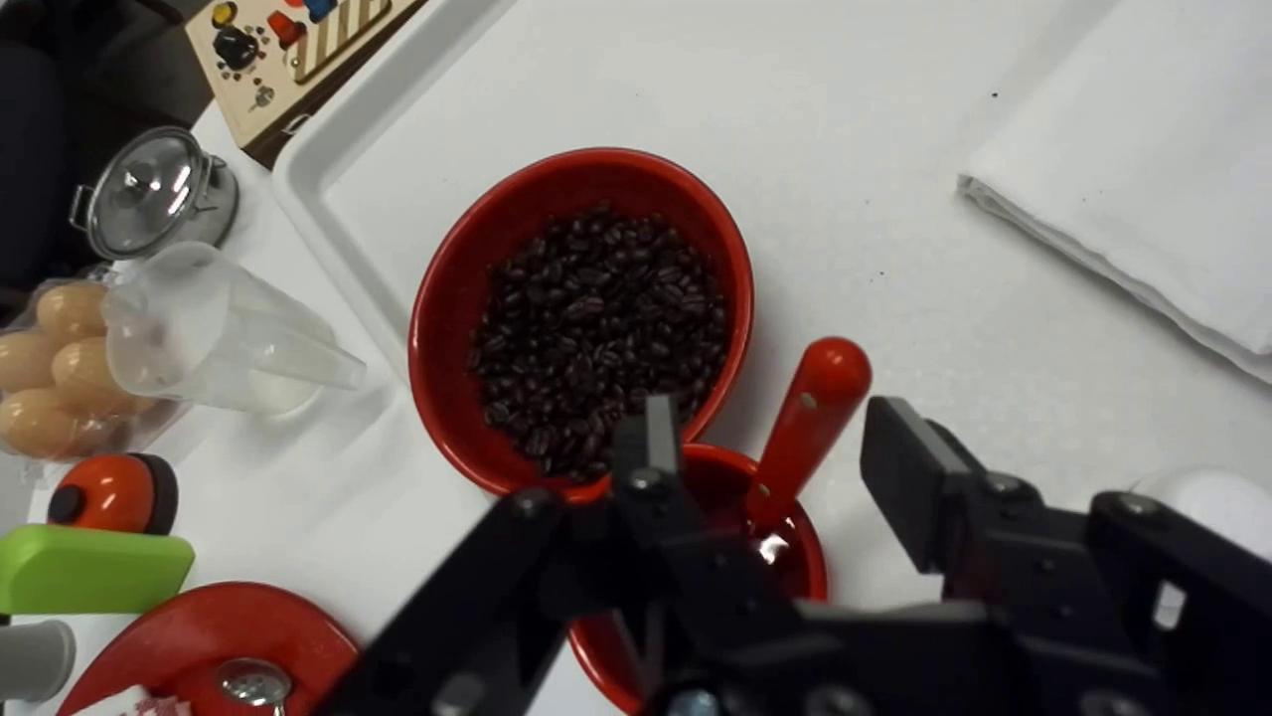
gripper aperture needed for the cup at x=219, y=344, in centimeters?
7.1

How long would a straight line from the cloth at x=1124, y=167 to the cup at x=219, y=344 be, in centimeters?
40.0

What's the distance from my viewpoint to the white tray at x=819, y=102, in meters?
0.366

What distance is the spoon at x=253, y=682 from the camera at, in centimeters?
36.9

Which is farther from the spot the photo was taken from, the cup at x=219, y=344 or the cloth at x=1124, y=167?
cup

